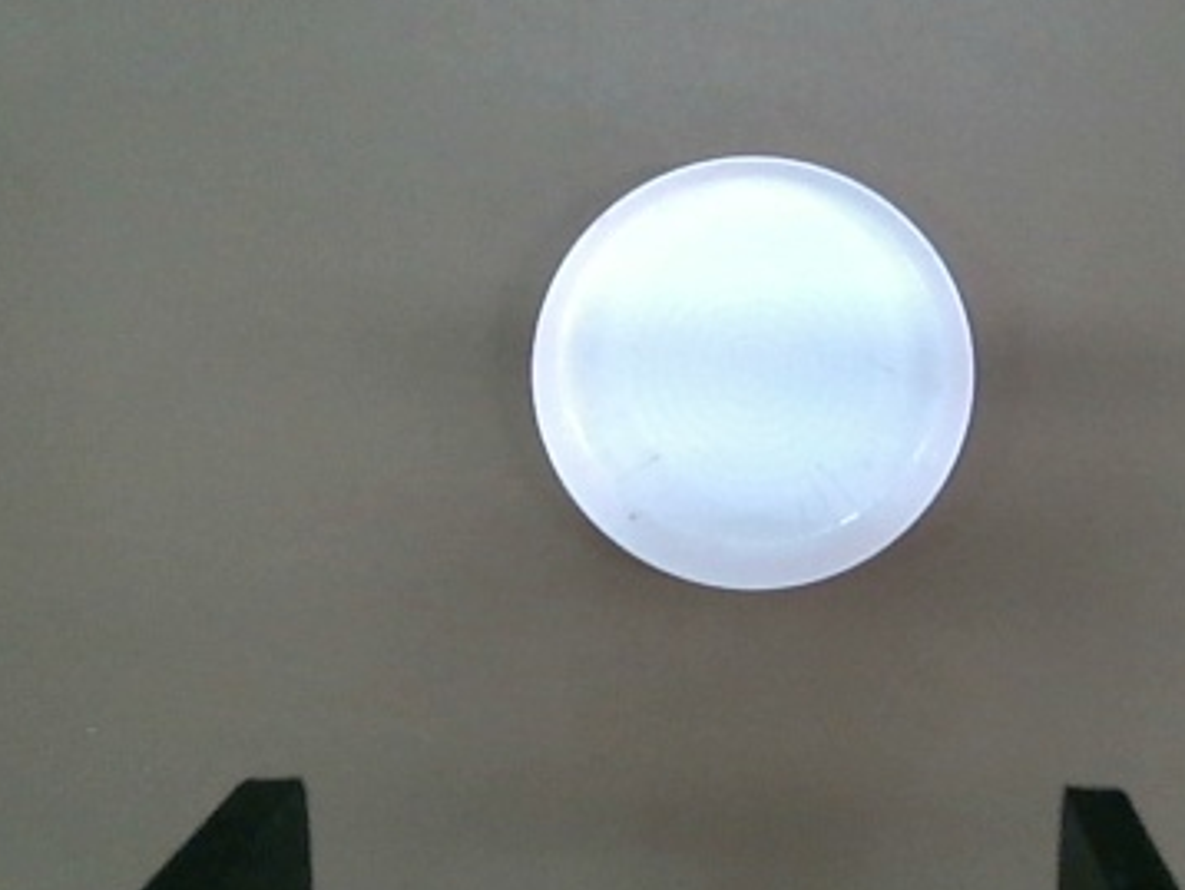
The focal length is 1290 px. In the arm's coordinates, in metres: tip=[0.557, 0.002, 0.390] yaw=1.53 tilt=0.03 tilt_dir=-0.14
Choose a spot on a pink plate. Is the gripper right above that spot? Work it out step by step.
Pink plate: at (753, 372)
Going straight down, the gripper lands at: (751, 357)
Offset right in the picture ≈ 0.000 m
Offset up in the picture ≈ -0.007 m
Picture right, in the arm's axes = (cos(yaw), sin(yaw)) = (cos(1.53), sin(1.53)) = (0.041, 0.999)
Picture up, in the arm's axes = (-sin(yaw), cos(yaw)) = (-0.999, 0.041)
Move = offset right · picture right + offset up · picture up = 0.000 · (0.041, 0.999) + (-0.007) · (-0.999, 0.041) = (0.007, 0.000) m
Goal = tip + move = (0.557, 0.002) + (0.007, 0.000) = (0.564, 0.002) m
Distance to move = √(0.007² + 0.000²) = 0.007 m
Lined up (within 0.02 m)? 0.007 < 0.02, so yes
